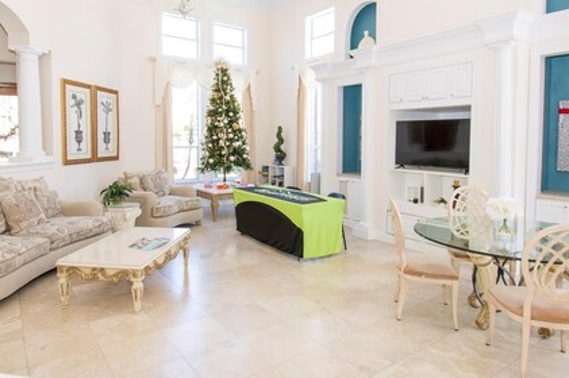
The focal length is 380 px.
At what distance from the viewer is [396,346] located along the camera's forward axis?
3.04 metres

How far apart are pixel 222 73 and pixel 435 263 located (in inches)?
226

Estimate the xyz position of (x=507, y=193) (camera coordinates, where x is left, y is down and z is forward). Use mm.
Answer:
(-2479, 30, 4506)

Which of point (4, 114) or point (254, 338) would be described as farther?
point (4, 114)

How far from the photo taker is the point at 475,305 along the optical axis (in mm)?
3743

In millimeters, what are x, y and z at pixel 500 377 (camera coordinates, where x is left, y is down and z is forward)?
(-1389, 1208, 2709)

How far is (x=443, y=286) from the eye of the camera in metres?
3.92

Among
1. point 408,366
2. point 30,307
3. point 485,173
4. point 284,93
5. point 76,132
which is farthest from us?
point 284,93

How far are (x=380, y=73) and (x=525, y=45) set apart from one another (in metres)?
1.80

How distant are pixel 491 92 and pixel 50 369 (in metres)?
5.02

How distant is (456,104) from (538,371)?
10.2ft

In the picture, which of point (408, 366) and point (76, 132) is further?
point (76, 132)

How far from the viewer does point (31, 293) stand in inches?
148

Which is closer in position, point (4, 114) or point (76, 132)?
point (76, 132)

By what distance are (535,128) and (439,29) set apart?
1.65m

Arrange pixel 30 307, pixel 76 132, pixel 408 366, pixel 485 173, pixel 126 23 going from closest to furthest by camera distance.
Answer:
pixel 408 366 → pixel 30 307 → pixel 485 173 → pixel 76 132 → pixel 126 23

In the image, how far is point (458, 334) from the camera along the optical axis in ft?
10.7

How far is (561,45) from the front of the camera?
13.8 feet

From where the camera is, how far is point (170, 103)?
24.8 feet

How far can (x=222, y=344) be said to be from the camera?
9.70ft

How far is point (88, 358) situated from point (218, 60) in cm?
618

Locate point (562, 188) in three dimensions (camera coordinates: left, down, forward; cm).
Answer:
(-325, -3, 476)

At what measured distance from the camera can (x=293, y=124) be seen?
28.0ft
